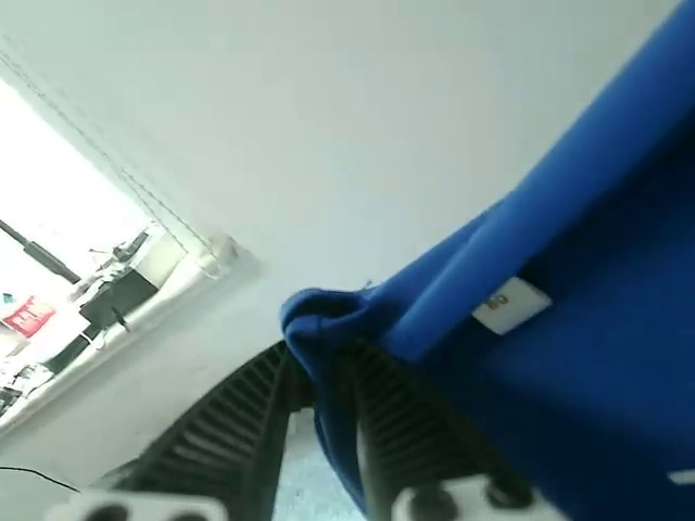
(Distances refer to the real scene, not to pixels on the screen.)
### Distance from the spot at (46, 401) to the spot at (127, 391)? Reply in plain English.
Somewhere around 17 cm.

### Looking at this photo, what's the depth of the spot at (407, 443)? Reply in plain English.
About 9 cm.

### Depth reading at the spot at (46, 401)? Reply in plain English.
Roughly 98 cm from the viewpoint.

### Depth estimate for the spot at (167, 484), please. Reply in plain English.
Close to 8 cm.

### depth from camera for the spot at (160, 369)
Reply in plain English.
Close to 92 cm.

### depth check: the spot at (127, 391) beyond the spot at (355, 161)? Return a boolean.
true

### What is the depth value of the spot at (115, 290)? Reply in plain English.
Maybe 88 cm.

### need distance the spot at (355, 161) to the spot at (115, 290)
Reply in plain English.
About 53 cm apart.

